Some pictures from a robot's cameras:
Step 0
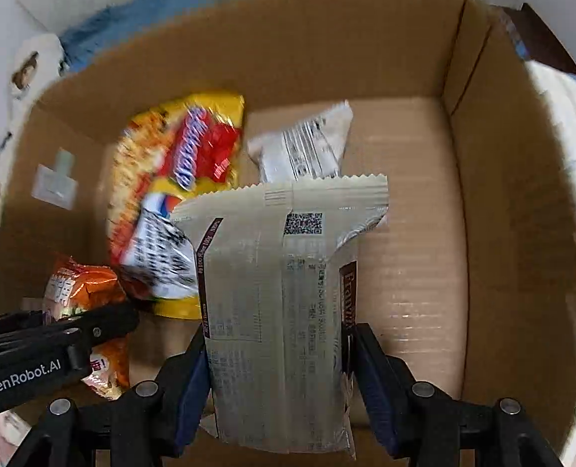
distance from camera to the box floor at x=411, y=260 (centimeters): 17.7
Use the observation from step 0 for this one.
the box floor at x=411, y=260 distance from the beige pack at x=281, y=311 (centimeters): 11.3
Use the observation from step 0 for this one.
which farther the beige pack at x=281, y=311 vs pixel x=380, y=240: pixel x=380, y=240
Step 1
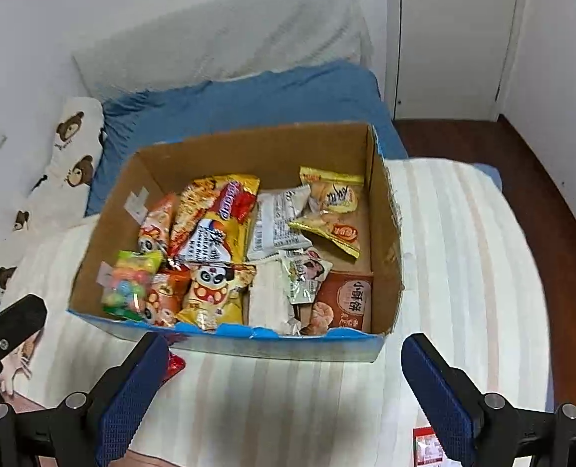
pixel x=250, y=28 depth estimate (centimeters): 108.3
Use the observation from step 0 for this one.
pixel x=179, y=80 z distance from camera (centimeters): 18.2
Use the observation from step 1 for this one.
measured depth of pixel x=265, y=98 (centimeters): 106.6
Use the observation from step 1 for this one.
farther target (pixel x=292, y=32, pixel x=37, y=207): pixel x=292, y=32
